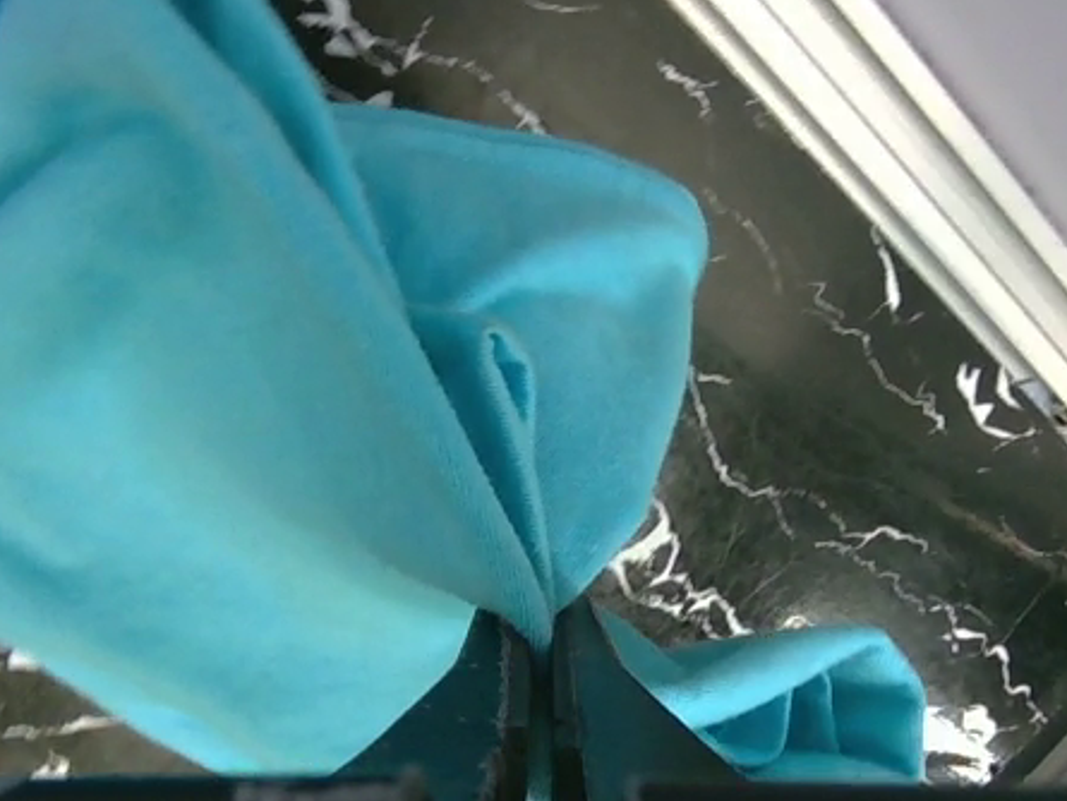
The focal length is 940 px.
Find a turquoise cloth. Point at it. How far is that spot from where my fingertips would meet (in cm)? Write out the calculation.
Where the fingertips would meet: at (542, 617), depth ≈ 14.9 cm
Turquoise cloth: at (152, 483), depth ≈ 19.4 cm
Forward = object depth - fingertip depth = 19.4 - 14.9 = 4.5 cm
Right of the fingertips ≈ -8.2 cm
Down from the fingertips ≈ -2.2 cm
Total distance = √(forward² + right² + down²) = √(4.5² + (-8.2)² + (-2.2)²) = 9.6 cm
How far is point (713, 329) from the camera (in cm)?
26.5
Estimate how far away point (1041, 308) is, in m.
0.348
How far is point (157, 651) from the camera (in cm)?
20.9
